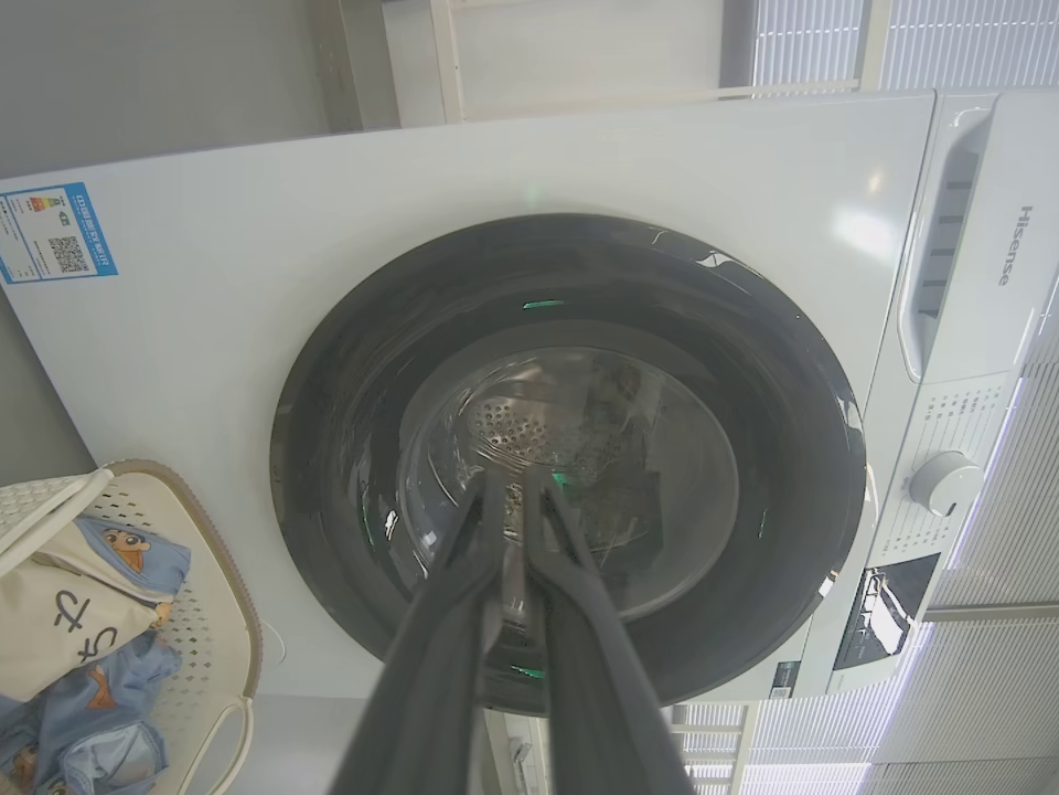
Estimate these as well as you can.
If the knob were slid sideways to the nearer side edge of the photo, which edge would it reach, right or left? right
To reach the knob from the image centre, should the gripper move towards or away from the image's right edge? towards
